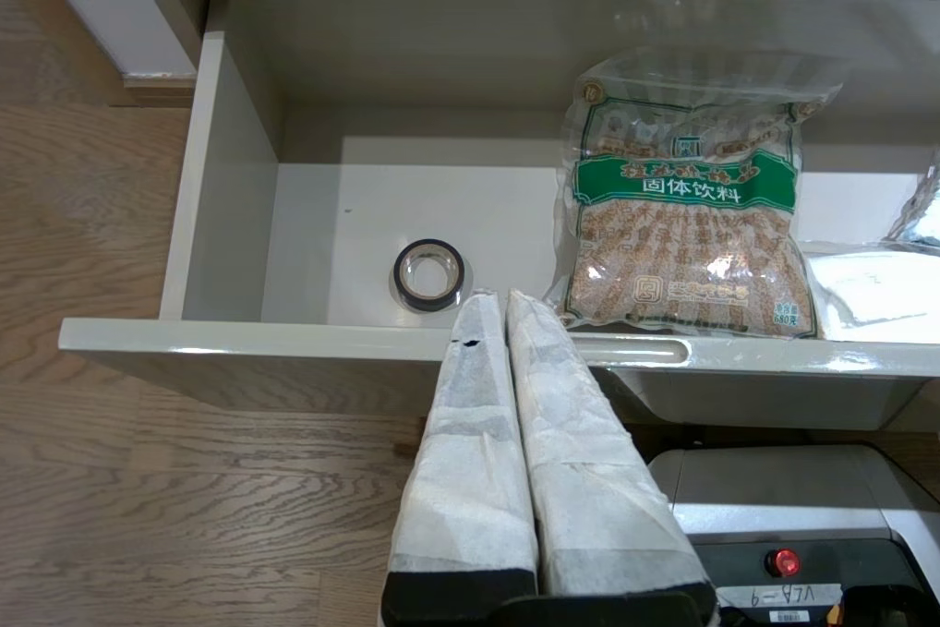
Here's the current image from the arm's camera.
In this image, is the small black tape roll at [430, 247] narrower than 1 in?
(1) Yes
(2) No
2
